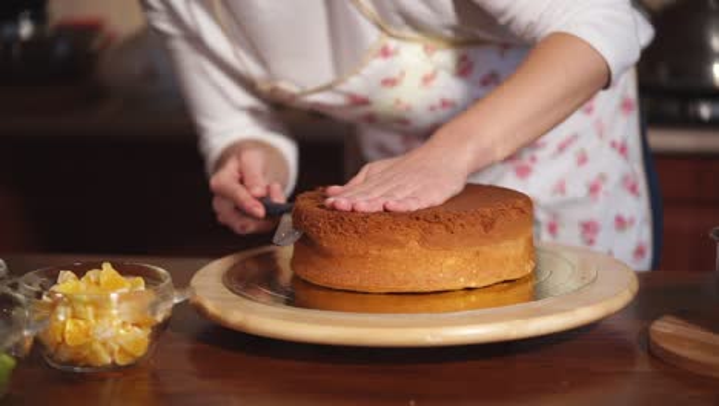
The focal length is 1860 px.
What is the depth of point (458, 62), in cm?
217.2
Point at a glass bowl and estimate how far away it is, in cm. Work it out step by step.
Position in the image: (100, 312)
Endpoints: (34, 317), (186, 297)
Size in the image = sqrt((186 - 34)^2 + (317 - 297)^2) = 153 px
Real size: about 13.2 cm
Distance = focal length * real size / size in the image = 1860 * 13.2 / 153 = 160.5 cm
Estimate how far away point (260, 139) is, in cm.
228.8
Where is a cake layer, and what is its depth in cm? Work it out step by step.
Position in the image: (415, 243)
Endpoints: (295, 249), (529, 237)
Size in the image = sqrt((529 - 295)^2 + (249 - 237)^2) = 234 px
Real size: about 22.0 cm
Distance = focal length * real size / size in the image = 1860 * 22.0 / 234 = 174.9 cm
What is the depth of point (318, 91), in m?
2.198
